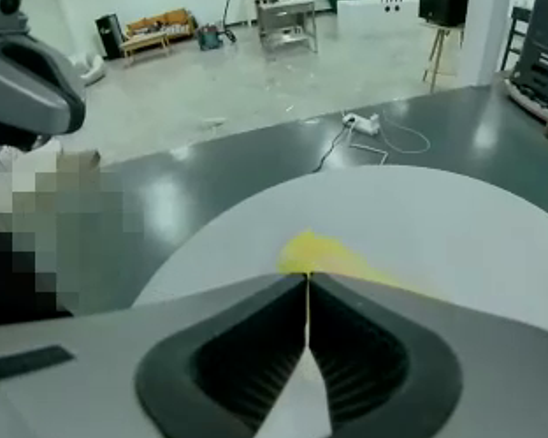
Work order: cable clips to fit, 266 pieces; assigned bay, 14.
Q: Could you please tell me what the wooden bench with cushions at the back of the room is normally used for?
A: It is normally used for sitting on.
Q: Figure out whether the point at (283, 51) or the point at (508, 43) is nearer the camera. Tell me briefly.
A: Going with the point at (508, 43).
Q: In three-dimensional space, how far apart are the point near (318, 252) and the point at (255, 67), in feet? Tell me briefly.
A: Around 11.1 ft, point to point.
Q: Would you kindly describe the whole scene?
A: A gripper with dark jaws is in the foreground, over a large round white surface that has a yellow item on it. Behind that is a dark, shiny tabletop with a small white device and some cables. Further back is a room with a pale, glossy floor and some furniture, and part of the left side of the picture is pixelated.
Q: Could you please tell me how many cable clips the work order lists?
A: 266 pieces
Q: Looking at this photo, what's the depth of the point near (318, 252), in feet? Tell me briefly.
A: Depth: 0.7 ft.
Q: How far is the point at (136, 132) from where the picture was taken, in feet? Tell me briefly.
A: 7.7 ft, roughly.
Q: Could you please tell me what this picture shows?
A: It shows a gripper's closed jaws in front of a round white surface with something yellow on it, on a dark table in a room with a pale floor.
